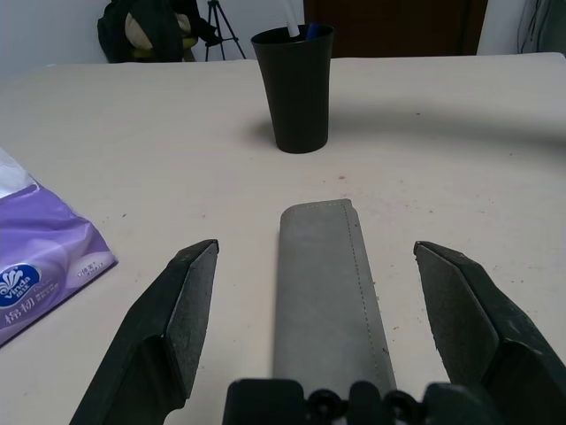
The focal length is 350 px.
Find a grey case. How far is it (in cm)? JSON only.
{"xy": [331, 344], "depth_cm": 17.2}
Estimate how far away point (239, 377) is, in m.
0.191
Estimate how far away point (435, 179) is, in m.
0.315
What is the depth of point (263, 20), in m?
1.949
